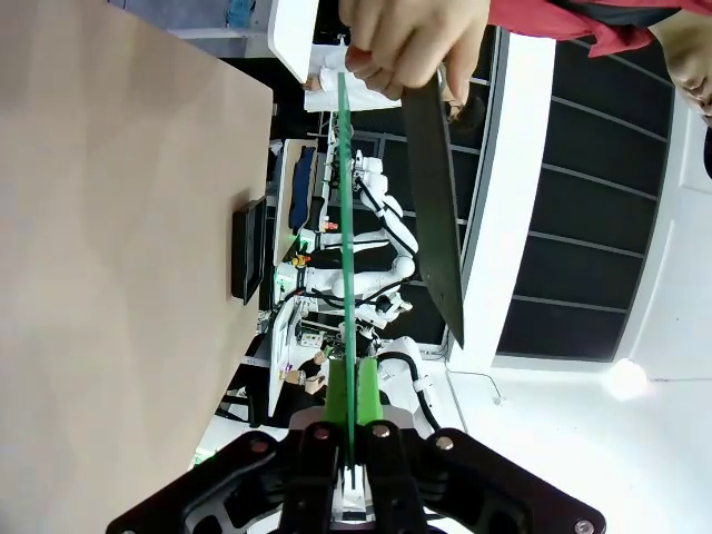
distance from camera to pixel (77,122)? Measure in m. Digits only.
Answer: 0.228
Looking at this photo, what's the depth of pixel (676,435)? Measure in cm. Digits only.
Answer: 371.9
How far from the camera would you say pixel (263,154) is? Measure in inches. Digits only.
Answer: 32.1
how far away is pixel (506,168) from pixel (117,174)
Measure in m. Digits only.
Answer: 4.602
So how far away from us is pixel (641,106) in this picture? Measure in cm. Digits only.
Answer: 422.5
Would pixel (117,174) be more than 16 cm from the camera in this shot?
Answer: Yes
